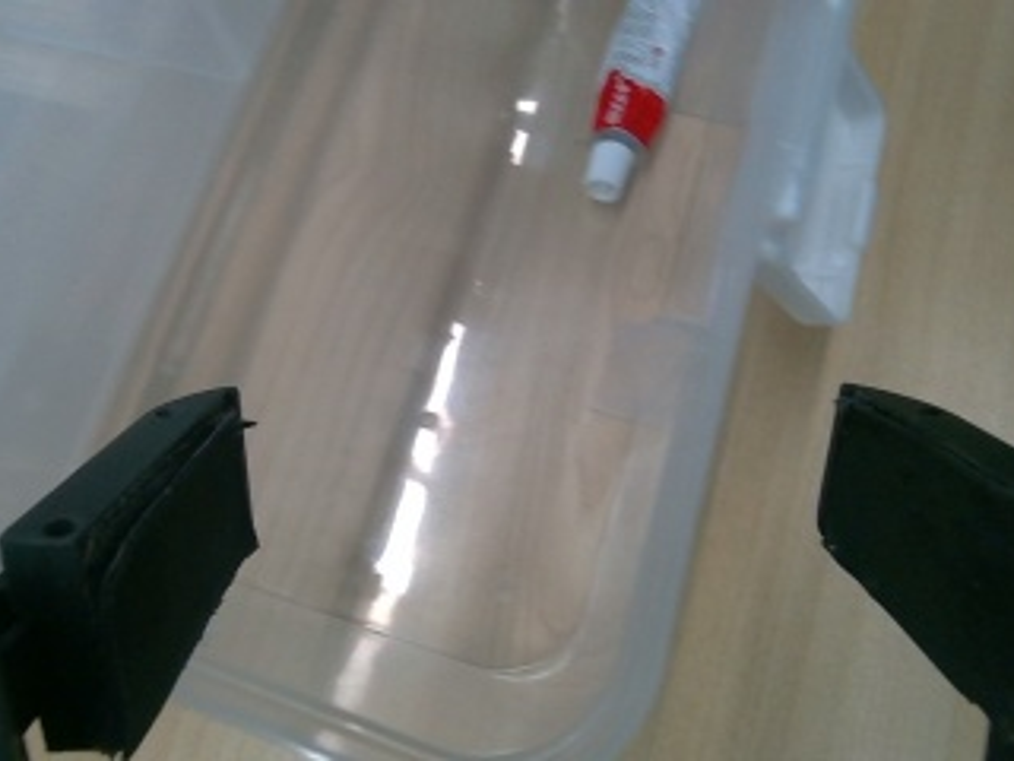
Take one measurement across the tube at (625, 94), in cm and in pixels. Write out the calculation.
Physical size ≈ 2.5 cm
Edge pixels: (599, 86), (666, 106)
Apparent size = √((666 - 599)² + (106 - 86)²) = 70 px
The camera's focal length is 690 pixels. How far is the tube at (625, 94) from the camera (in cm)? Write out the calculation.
Distance = focal length × physical size / apparent size = 690 × 2.5 / 70 = 24.6 cm
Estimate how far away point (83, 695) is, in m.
0.063
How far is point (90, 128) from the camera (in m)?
0.298
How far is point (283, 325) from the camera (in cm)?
26.4
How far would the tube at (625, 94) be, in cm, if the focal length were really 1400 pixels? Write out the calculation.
Distance = focal length × physical size / apparent size = 1400 × 2.5 / 70 = 50.0 cm
